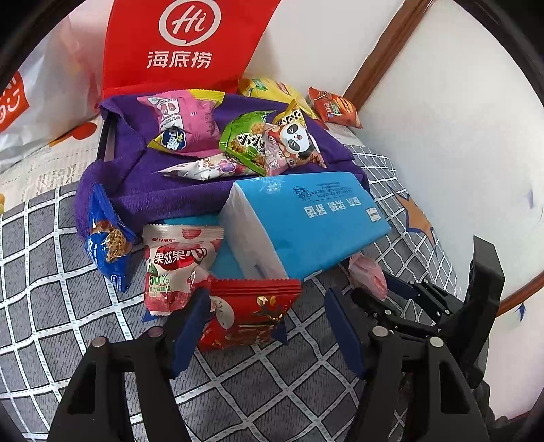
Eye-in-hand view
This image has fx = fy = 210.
(1) At what distance from the camera does the strawberry pouch seen at <177, 265> appear (centimetres)?
Solution: 13.1 cm
(2) Quick one: how much further out is the purple towel seen at <177, 190> than the blue packet seen at <105, 245> (centimetres)?
Solution: 3.6 cm
(3) Nearer to camera: the red snack packet seen at <248, 313>, or the spot at <373, 158>?
Solution: the red snack packet seen at <248, 313>
(4) Which is closest to the camera between the spot at <248, 105> and the spot at <177, 220>?
Solution: the spot at <177, 220>
(5) Report the depth value at the spot at <188, 373>. (Unit: centimetres)
Solution: 11.4 cm
(6) Tell me how far into the scene the spot at <302, 235> sits, measured from the camera. (Unit: centimetres)
Solution: 14.2 cm
